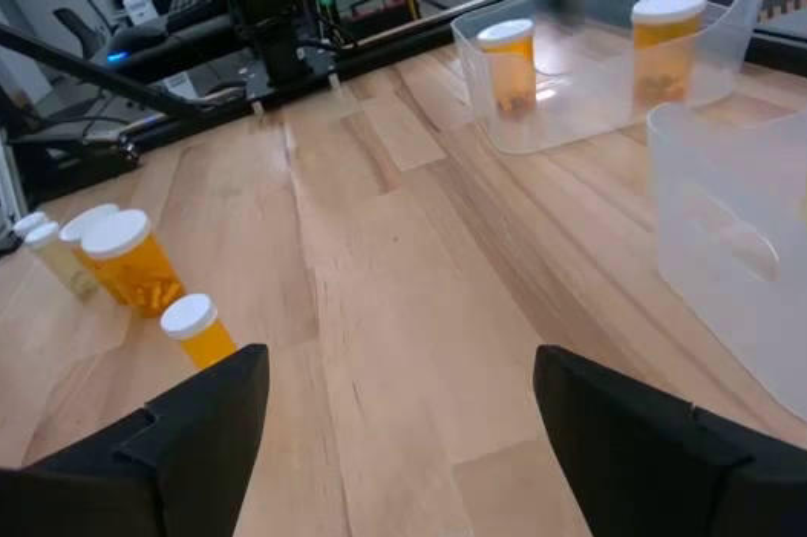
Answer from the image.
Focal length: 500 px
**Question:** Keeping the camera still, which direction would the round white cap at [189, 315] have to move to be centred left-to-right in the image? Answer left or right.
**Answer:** right

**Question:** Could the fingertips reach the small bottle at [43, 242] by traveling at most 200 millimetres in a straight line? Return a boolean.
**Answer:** false

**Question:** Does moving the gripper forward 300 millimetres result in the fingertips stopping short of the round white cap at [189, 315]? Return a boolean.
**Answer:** false

